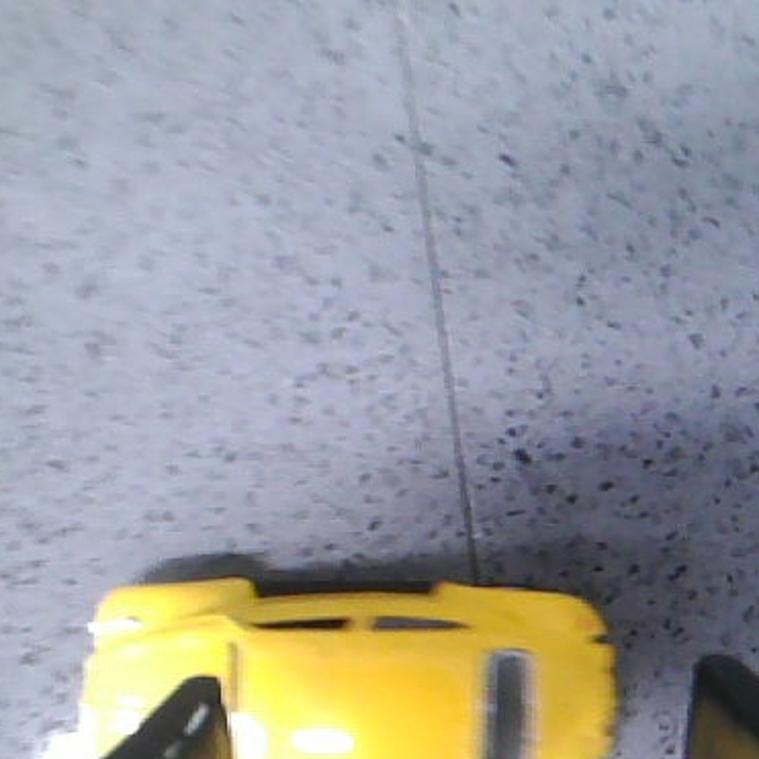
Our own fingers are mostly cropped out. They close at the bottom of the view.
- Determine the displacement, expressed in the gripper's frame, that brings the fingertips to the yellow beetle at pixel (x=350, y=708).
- Left: 2.1 centimetres, down: 2.9 centimetres, forward: 5.0 centimetres
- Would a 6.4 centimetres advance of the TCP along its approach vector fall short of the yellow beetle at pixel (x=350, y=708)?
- No
